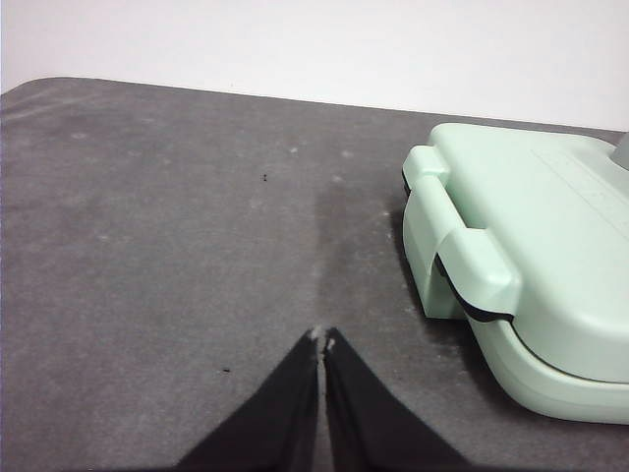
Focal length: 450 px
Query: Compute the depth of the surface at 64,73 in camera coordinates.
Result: 65.0 cm
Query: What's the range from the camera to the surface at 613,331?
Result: 18.8 cm
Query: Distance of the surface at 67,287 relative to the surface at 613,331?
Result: 30.4 cm
